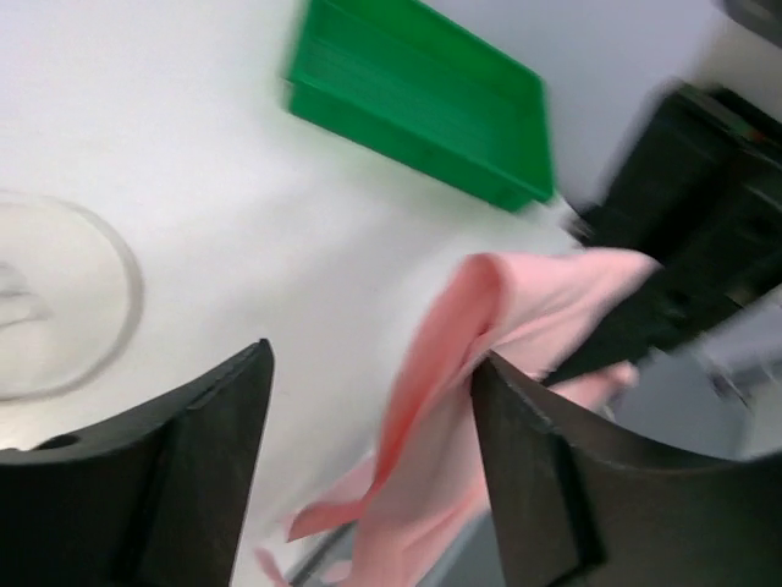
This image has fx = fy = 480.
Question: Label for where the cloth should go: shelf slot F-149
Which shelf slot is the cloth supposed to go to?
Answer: The cloth should go to shelf slot F-149.

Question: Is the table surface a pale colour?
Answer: Yes, the table surface is white or close to it.

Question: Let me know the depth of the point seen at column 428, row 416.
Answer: 5.3 inches

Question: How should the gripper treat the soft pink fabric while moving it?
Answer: Hold it firmly but gently, and lift it slowly so it doesn't snag or drag.

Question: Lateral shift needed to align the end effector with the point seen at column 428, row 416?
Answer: 0.7 inches right

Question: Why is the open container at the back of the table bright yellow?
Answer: It's green, not yellow.

